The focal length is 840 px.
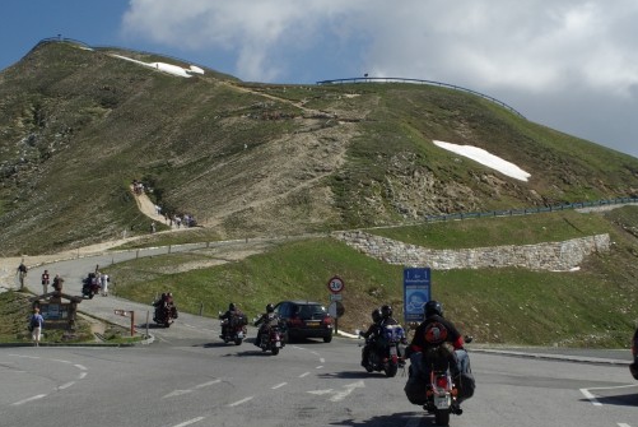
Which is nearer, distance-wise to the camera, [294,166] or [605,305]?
[605,305]

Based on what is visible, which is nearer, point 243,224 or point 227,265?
point 227,265

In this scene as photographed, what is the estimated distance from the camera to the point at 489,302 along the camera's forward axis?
1945 inches

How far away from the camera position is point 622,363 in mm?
24408

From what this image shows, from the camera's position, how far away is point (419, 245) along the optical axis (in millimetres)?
56377

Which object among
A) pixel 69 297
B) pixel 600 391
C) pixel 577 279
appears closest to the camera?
pixel 600 391

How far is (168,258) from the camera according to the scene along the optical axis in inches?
1967

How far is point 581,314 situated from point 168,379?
37963 mm

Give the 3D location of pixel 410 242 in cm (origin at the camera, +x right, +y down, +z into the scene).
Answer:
(621, 198, 5654)

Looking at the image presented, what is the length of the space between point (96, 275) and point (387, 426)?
109 feet

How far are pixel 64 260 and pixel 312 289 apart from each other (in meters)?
18.0

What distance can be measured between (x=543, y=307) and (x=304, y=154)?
102 ft

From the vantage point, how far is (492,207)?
7227 cm

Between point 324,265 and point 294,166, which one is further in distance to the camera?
point 294,166

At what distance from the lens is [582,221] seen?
68983 millimetres

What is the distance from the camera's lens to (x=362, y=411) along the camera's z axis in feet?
43.6

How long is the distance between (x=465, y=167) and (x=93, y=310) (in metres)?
48.3

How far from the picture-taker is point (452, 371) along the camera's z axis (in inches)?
464

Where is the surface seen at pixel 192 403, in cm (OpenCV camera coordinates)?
(-211, 317, 1401)

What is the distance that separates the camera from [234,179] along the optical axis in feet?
242

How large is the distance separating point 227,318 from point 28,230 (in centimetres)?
5326

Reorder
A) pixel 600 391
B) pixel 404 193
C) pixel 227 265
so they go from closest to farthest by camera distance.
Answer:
pixel 600 391 < pixel 227 265 < pixel 404 193

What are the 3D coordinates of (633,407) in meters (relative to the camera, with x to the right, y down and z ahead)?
(5.30, 3.26, 14.06)
